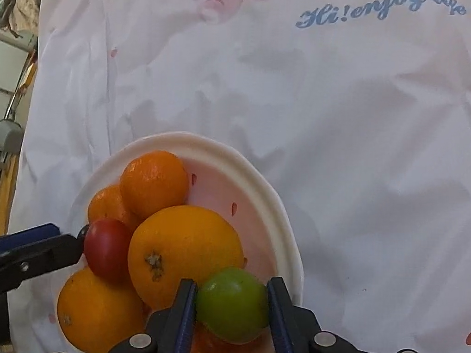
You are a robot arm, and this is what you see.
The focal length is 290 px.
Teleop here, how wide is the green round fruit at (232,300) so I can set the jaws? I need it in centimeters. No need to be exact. 3
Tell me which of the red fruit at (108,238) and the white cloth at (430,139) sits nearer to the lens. white cloth
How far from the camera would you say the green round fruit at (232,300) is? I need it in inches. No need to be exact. 4
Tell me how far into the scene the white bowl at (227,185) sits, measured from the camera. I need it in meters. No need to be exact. 0.17
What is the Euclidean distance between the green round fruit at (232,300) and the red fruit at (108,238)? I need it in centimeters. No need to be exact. 9
